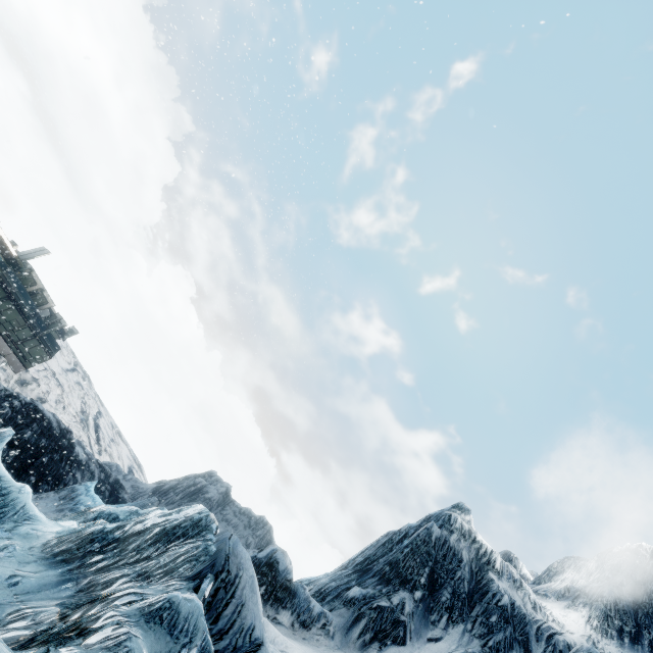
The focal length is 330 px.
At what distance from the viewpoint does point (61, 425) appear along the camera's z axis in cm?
2044

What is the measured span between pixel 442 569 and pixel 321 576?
23.1 feet

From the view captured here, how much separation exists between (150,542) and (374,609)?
48.9ft

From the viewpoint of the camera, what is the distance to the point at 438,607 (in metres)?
16.4

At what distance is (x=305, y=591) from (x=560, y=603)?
18700mm

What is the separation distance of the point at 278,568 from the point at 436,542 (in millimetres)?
10163

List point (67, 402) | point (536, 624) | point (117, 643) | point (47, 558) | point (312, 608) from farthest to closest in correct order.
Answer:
point (67, 402)
point (536, 624)
point (312, 608)
point (47, 558)
point (117, 643)

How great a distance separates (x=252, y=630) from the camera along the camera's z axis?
4402mm

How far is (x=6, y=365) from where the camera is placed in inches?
1027

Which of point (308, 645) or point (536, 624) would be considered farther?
point (536, 624)

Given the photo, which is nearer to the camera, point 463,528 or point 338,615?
point 338,615

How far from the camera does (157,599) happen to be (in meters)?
3.64

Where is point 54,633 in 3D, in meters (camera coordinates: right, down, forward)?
(-2.69, 3.04, 3.23)

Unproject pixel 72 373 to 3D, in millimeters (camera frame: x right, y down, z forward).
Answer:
(-36960, 6916, 47594)

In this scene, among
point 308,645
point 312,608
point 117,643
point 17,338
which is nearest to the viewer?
point 117,643

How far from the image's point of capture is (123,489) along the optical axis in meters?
26.5

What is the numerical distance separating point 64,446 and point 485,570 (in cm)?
2655

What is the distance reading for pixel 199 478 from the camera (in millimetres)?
37250

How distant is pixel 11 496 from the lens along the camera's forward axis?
197 inches

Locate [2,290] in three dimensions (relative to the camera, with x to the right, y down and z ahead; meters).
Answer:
(-24.49, -2.74, 24.69)

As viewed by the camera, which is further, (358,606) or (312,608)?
(358,606)

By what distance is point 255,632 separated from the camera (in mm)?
4398

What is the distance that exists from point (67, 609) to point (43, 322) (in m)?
32.5
